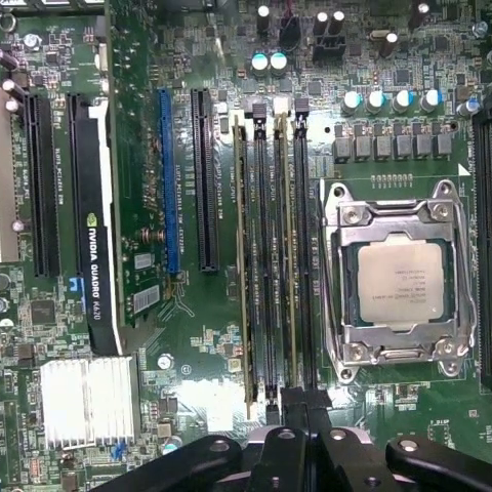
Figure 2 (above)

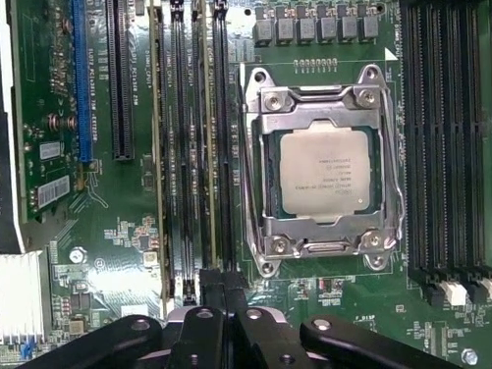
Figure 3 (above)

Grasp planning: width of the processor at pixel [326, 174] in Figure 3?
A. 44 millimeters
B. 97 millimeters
A. 44 millimeters
